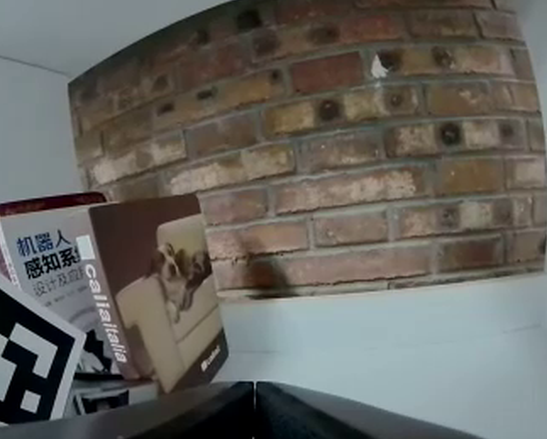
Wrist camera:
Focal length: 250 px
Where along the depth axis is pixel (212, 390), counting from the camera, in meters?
0.085
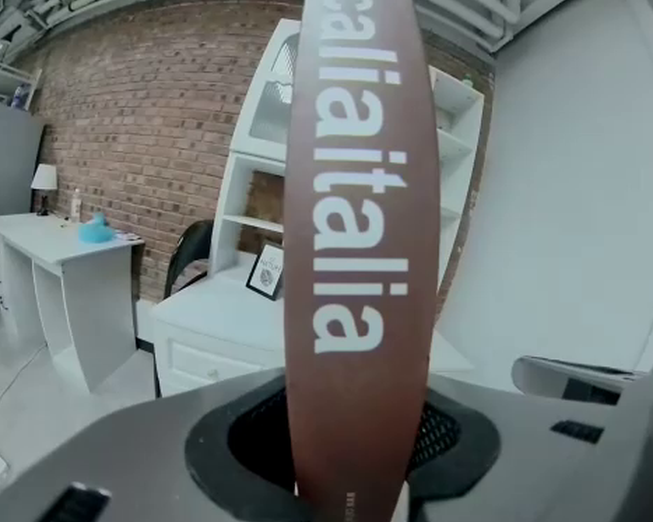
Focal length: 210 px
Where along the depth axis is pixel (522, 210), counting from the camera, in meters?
0.786
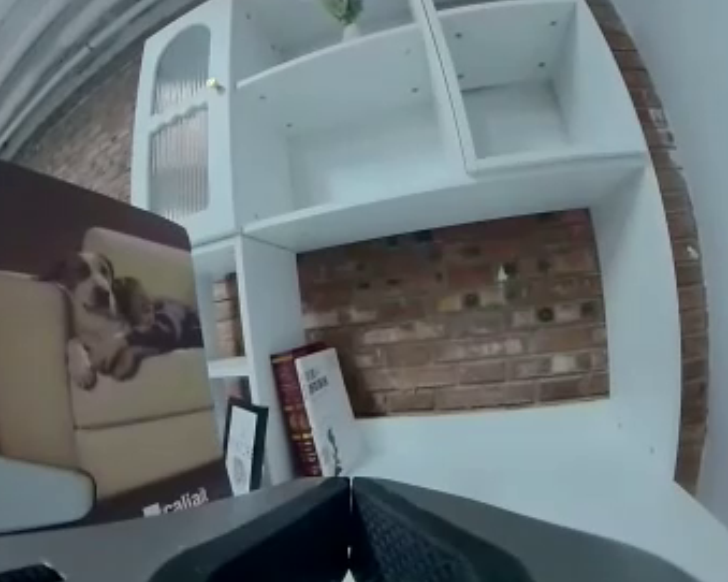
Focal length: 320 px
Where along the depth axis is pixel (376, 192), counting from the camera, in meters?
0.518
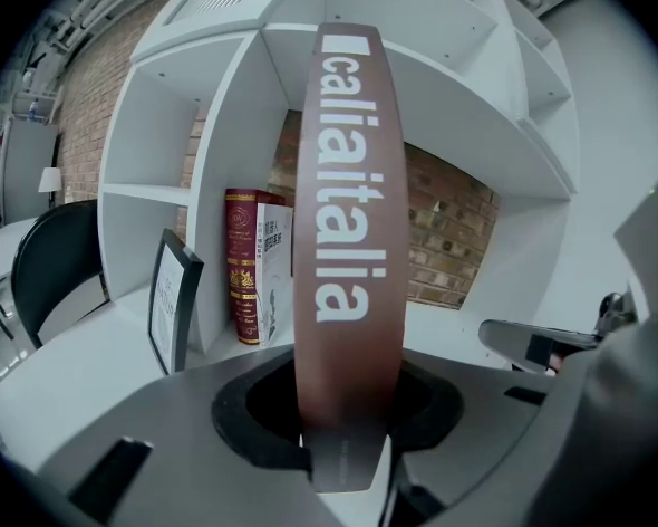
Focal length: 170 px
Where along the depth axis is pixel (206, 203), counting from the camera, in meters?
0.184
